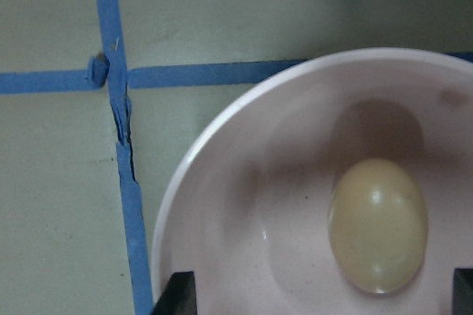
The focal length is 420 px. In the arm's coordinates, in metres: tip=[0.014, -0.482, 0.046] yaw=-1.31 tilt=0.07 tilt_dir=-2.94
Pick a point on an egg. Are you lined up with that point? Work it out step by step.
Egg: pixel (378, 212)
Spot straight below the gripper: (314, 234)
Error right in the picture ≈ 0.025 m
Error up in the picture ≈ 0.022 m
Picture right, in the arm's axes = (cos(yaw), sin(yaw)) = (cos(-1.31), sin(-1.31)) = (0.258, -0.966)
Picture up, in the arm's axes = (-sin(yaw), cos(yaw)) = (0.966, 0.258)
Move = error right * picture right + error up * picture up = 0.025 * (0.258, -0.966) + 0.022 * (0.966, 0.258) = (0.028, -0.018) m
Goal = tip + move = (0.014, -0.482) + (0.028, -0.018) = (0.042, -0.500) m
Length of the move = sqrt(0.028^2 + (-0.018)^2) = 0.033 m
Lined up (within 0.02 m)? 0.033 >= 0.02, so no
